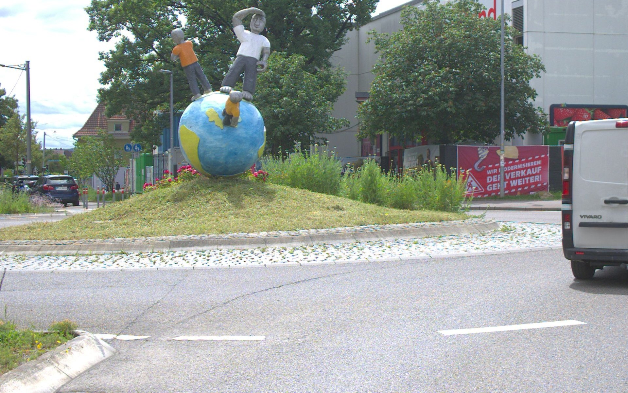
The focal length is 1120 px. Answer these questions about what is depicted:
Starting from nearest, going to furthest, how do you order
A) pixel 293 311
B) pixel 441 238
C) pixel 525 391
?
1. pixel 525 391
2. pixel 293 311
3. pixel 441 238

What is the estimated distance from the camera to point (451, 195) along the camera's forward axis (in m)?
24.8

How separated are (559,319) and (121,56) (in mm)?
50368

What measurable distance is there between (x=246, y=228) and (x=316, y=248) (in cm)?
179

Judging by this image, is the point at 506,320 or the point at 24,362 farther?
the point at 506,320

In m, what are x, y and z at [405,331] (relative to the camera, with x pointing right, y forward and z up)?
(0.84, 10.17, -1.25)

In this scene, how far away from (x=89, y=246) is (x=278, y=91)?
29.5 m

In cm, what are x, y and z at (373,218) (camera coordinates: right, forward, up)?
(112, 2040, -48)

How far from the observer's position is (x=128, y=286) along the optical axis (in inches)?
536

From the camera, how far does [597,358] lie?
8.52 m

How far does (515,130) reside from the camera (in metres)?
41.9

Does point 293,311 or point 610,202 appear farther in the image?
point 610,202

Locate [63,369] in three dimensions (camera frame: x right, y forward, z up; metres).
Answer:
(-1.74, 7.86, -1.23)

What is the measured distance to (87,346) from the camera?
861cm

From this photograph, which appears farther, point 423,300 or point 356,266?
point 356,266

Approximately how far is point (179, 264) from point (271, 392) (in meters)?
8.89

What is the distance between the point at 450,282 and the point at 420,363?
5.12 m

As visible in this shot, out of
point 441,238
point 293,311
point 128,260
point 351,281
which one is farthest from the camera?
point 441,238

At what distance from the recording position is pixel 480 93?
40.2 meters

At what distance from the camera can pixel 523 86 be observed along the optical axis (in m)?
42.3

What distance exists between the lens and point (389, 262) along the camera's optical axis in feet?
52.3

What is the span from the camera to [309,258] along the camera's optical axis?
1625cm

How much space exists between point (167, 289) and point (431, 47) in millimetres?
29755
